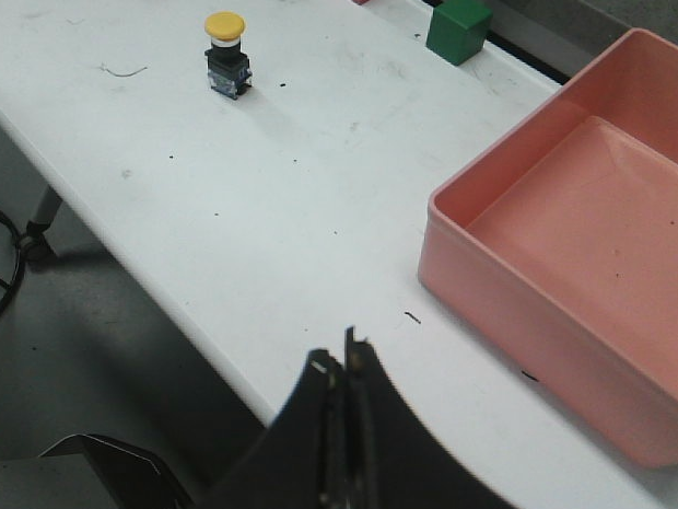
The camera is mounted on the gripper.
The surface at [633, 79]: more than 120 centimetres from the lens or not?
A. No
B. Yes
A. No
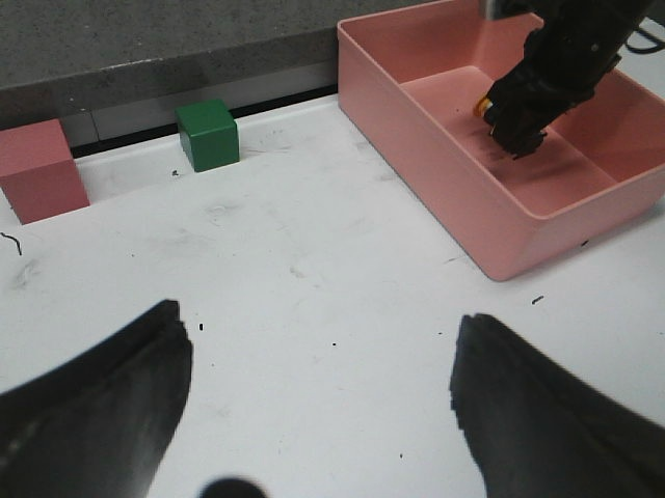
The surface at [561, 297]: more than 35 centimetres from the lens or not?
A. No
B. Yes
B. Yes
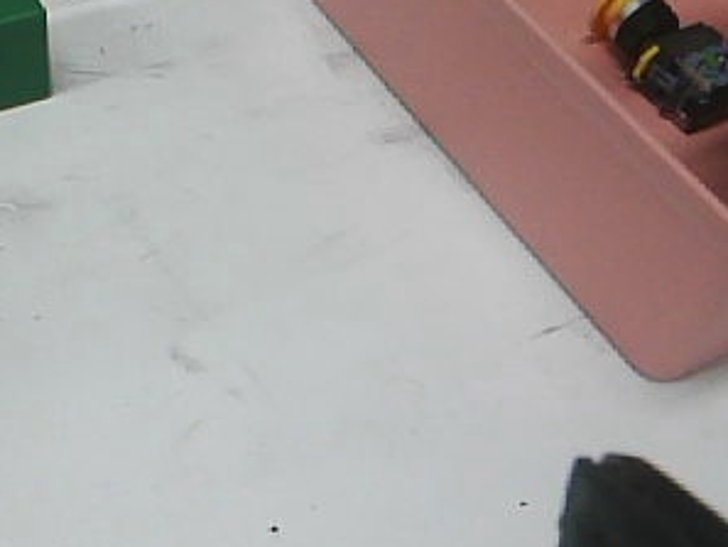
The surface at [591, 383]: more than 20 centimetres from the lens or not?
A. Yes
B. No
A. Yes
